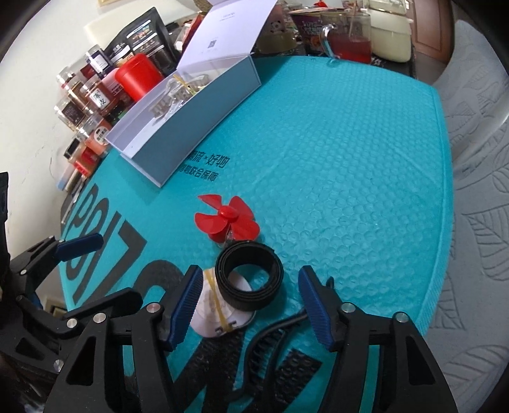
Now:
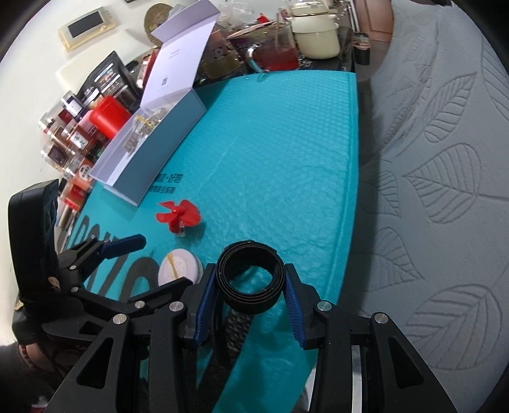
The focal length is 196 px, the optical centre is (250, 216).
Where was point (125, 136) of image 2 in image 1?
[154, 99]
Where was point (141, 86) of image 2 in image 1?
[179, 48]
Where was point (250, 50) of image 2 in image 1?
[325, 29]
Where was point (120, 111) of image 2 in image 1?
[151, 72]
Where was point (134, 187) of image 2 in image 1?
[159, 162]
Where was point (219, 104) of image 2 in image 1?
[278, 81]
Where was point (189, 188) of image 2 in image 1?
[239, 180]
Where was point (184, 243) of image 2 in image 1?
hidden
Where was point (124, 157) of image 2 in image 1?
[150, 122]
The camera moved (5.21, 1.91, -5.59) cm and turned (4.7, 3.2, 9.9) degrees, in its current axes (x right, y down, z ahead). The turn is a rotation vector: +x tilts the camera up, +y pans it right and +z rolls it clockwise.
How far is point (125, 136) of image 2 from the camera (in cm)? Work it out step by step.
Match in image 1: (154, 99)
Lens distortion: too large to triangulate
Depth ≈ 39.4 cm
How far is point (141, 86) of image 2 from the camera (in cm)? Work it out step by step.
Match in image 1: (179, 48)
Lens distortion: too large to triangulate
Depth ≈ 44.0 cm
